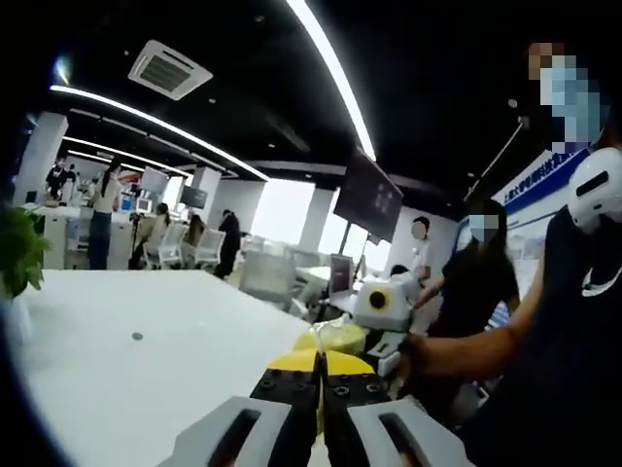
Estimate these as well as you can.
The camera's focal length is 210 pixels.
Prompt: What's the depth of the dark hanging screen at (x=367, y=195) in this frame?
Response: It's about 95.2 cm away.

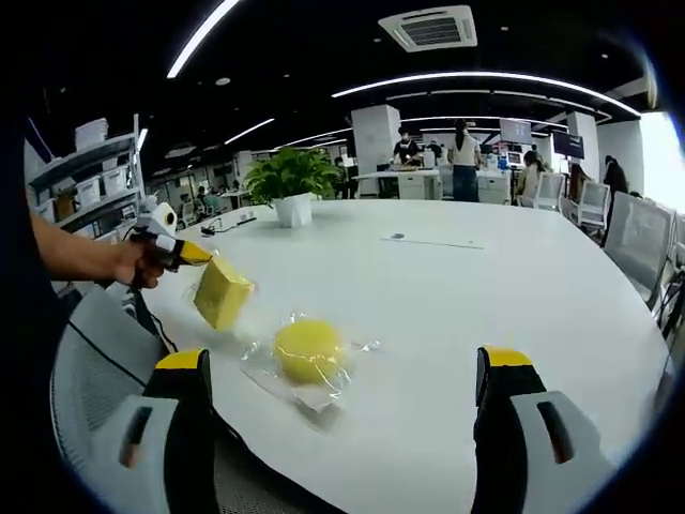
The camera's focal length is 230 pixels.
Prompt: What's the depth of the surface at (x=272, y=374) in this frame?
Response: It's about 23.6 cm away.

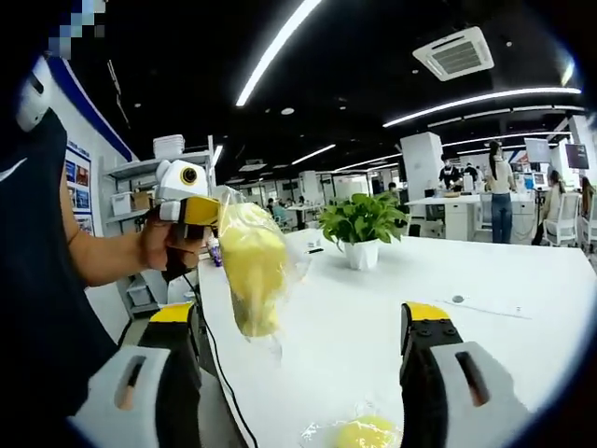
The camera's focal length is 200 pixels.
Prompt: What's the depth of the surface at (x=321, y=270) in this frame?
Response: It's about 90.3 cm away.

